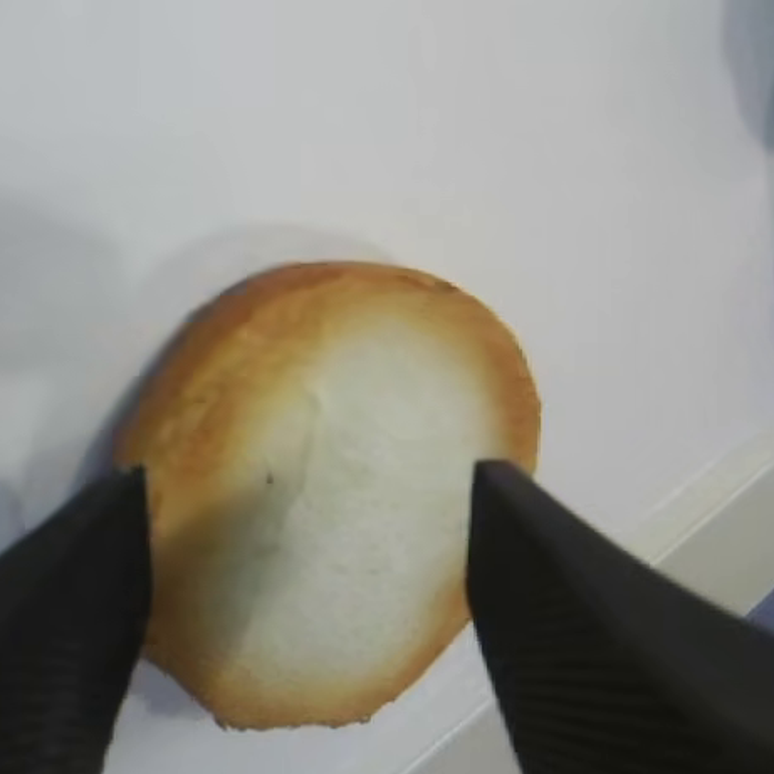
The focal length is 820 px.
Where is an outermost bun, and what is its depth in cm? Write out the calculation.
Location: (313, 420)
Edge pixels: (213, 714), (403, 269)
Size in the image = √((403 − 213)² + (714 − 269)²) = 484 px
Real size ≈ 9.3 cm
Distance = focal length × real size ÷ size in the image = 820 × 9.3 ÷ 484 = 15.8 cm
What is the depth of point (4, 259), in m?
0.134
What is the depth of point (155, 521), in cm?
14.0
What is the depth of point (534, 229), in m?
0.191
